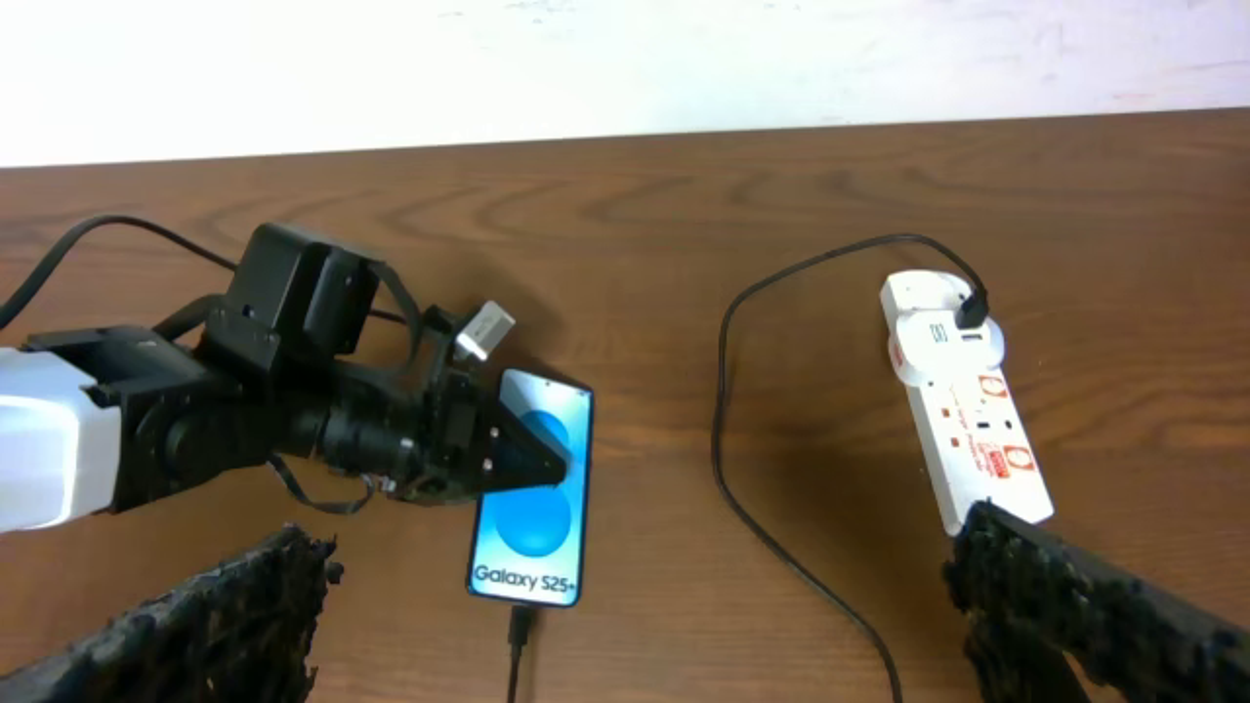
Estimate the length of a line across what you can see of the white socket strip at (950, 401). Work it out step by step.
True size: about 6.9 cm
Opposite edges: (913, 413), (1009, 384)
Apparent size = sqrt((1009 - 913)^2 + (413 - 384)^2) = 100 px
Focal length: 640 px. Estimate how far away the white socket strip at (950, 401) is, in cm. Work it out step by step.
Depth = focal length * true size / apparent size = 640 * 6.9 / 100 = 44.2 cm
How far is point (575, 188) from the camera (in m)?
0.622
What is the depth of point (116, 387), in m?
0.257
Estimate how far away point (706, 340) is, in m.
0.516
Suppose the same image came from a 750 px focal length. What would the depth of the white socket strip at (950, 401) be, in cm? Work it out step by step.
Depth = focal length * true size / apparent size = 750 * 6.9 / 100 = 51.8 cm
